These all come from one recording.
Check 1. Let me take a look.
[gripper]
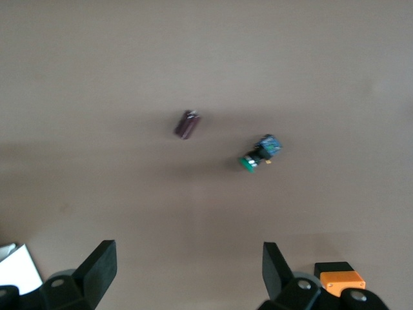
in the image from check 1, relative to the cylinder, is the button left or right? right
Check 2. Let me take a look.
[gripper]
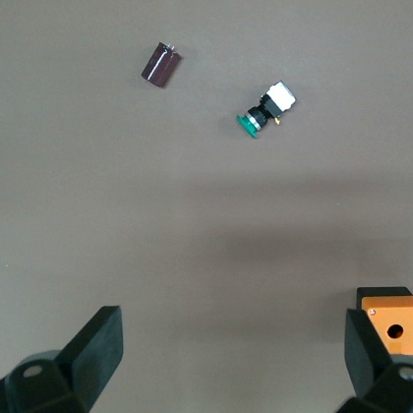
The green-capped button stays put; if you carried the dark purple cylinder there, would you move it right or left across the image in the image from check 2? right
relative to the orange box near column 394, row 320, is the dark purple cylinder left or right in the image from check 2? left
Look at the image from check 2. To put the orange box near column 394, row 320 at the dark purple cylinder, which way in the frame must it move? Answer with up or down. up
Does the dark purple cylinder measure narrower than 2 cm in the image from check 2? no
